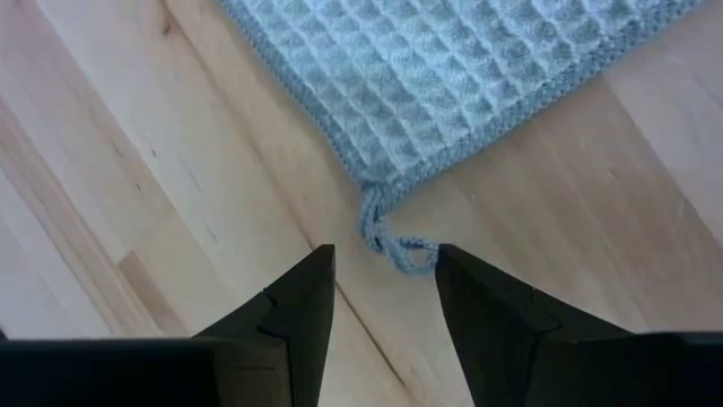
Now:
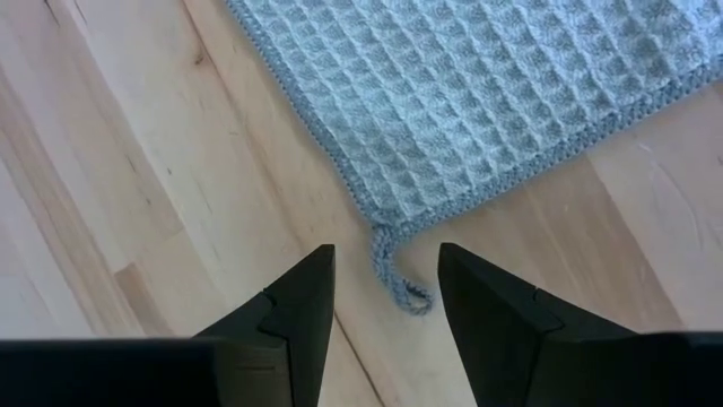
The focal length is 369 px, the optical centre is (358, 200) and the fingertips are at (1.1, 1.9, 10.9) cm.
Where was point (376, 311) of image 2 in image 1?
[377, 279]
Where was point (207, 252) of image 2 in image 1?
[202, 234]
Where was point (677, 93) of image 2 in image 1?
out of view
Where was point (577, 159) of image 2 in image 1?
[593, 83]
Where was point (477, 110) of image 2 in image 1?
[470, 41]
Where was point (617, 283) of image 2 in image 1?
[650, 225]
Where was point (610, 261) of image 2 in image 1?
[640, 201]
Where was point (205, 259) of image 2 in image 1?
[201, 241]
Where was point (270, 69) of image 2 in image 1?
[239, 26]
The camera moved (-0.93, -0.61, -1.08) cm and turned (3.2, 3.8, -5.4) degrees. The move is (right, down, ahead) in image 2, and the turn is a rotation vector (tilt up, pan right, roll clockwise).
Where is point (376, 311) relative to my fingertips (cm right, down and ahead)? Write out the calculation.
Match in image 1: (377, 279)
Lens distortion: small
Corrected for the turn = (377, 279) rotated by (-3.2, -3.8, 5.4) degrees = (344, 301)
Shift in x = 344 - 376 = -32 px
Pixels from centre = 344 - 358 = -14 px
Depth = (focal length * move right - pixels from centre * move ahead) / shift = (369 * (-0.93) - (-14) * (-1.08)) / (-32) = (-343.17 - 15.12) / (-32) = -358.29 / (-32) = 11.2 cm
Right of the camera = (x - centre x) * depth / focal length = (376 - 358) * 11.2 / 369 = 0.5 cm
Down from the camera = (y - centre y) * depth / focal length = (311 - 200) * 11.2 / 369 = 3.4 cm
Offset = (right, down, depth) - fingertips = (0.5, 3.4, 11.2) - (1.1, 1.9, 10.9) = (-0.6, 1.5, 0.3) cm
Between the fingers? maybe
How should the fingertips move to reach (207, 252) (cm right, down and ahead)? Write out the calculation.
Match in image 1: (202, 234)
Lens distortion: small
Corrected for the turn = (202, 234) rotated by (-3.2, -3.8, 5.4) degrees = (168, 240)
Shift in x = 168 - 207 = -39 px
Pixels from centre = 168 - 358 = -190 px
Depth = (focal length * move right - pixels from centre * move ahead) / shift = (369 * (-0.93) - (-190) * (-1.08)) / (-39) = (-343.17 - 205.2) / (-39) = -548.37 / (-39) = 14.1 cm
Right of the camera = (x - centre x) * depth / focal length = (207 - 358) * 14.1 / 369 = -5.8 cm
Down from the camera = (y - centre y) * depth / focal length = (252 - 200) * 14.1 / 369 = 2.0 cm
Offset = (right, down, depth) - fingertips = (-5.8, 2.0, 14.1) - (1.1, 1.9, 10.9) = (-6.9, 0.1, 3.2) cm
Between the fingers? no
